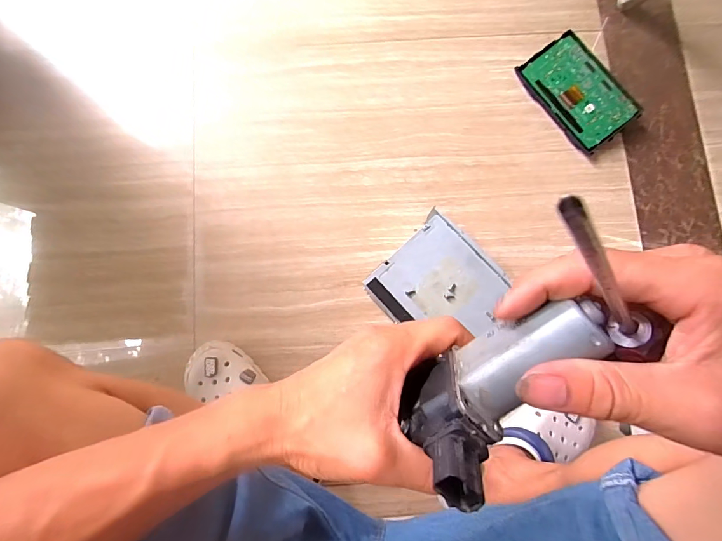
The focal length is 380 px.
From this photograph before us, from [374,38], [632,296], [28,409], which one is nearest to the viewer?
[632,296]

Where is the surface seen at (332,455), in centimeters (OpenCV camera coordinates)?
(-1.4, 9.4, 19.1)

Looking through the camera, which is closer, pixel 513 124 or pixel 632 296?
pixel 632 296

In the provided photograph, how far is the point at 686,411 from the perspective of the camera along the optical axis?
138 mm

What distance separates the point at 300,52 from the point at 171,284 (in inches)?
19.36

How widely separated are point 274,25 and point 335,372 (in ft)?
2.521

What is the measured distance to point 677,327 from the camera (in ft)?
0.493

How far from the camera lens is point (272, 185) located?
2.189 ft

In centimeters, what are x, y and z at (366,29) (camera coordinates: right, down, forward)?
(1.0, -46.5, 72.7)

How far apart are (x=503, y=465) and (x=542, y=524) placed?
0.550ft

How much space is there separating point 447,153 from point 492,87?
0.146 m

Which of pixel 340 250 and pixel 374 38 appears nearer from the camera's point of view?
pixel 340 250

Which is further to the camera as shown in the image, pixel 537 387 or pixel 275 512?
pixel 275 512

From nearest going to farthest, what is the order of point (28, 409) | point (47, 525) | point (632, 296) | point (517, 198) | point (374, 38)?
point (632, 296) < point (47, 525) < point (28, 409) < point (517, 198) < point (374, 38)

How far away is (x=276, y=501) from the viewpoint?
32.9 centimetres

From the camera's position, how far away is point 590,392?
149mm

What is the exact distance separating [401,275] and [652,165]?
467 millimetres

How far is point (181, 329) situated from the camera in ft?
2.066

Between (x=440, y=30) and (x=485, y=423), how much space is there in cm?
75.9

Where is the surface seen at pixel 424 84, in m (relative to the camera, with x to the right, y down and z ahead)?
(0.116, -0.342, 0.695)

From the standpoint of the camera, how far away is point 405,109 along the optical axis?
690 mm

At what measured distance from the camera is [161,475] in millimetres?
192

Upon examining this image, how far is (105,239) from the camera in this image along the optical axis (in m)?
0.671
